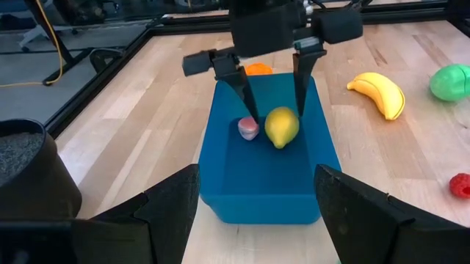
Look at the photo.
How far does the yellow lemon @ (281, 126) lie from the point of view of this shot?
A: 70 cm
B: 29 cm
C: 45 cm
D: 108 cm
B

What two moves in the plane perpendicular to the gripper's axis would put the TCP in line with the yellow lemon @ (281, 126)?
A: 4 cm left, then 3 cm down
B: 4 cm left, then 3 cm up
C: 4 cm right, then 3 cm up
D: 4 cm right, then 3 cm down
D

